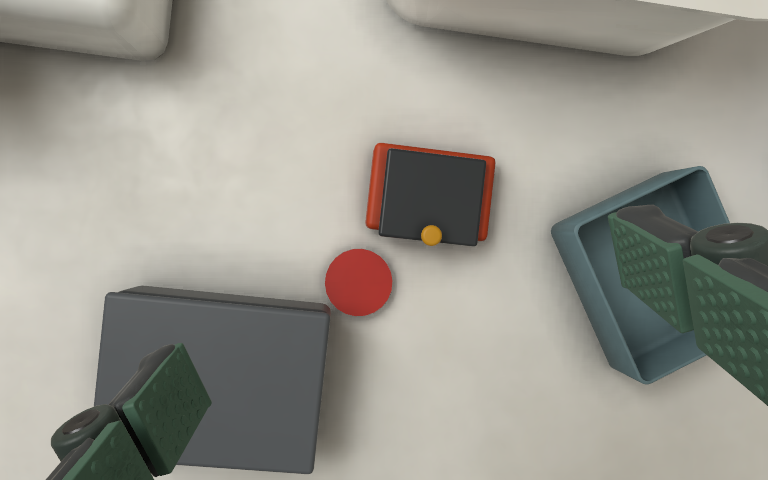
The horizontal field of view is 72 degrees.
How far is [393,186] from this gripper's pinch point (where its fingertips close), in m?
0.254

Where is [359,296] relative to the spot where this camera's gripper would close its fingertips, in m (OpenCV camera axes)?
(-0.025, 0.023, 0.269)

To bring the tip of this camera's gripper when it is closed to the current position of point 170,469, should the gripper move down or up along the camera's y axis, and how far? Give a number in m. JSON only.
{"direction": "down", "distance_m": 0.040}

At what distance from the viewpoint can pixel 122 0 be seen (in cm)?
35.4

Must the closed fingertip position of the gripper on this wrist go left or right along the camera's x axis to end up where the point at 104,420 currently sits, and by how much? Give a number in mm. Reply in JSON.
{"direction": "left", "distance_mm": 76}

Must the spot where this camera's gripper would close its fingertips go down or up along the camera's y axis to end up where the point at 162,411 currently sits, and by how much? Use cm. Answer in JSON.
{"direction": "down", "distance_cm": 2.5}

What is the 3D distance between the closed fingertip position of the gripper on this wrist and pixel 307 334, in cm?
22.8

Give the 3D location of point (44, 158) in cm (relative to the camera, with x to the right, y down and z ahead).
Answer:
(-27.2, -6.5, 42.3)

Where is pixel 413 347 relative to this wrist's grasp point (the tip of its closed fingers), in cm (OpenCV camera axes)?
(2.1, 6.8, 28.2)

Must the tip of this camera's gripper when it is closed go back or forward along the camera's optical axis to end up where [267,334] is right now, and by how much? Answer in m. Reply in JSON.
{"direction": "forward", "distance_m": 0.213}

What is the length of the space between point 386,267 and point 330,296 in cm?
5.2

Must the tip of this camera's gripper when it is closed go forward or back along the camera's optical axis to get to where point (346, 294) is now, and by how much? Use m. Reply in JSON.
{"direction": "forward", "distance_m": 0.268}

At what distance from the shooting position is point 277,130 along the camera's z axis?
43.8cm

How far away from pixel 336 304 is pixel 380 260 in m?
0.051

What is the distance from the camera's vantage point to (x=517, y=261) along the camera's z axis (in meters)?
0.456

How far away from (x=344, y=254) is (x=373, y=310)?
0.052m

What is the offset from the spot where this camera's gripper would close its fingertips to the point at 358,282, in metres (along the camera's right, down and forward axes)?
(-0.026, 0.012, 0.269)

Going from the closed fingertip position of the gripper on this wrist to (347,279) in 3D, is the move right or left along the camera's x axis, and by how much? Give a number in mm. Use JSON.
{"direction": "left", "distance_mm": 35}

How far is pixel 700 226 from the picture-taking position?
0.451 meters

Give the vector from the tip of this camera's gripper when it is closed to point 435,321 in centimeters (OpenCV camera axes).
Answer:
(4.0, 4.6, 28.3)
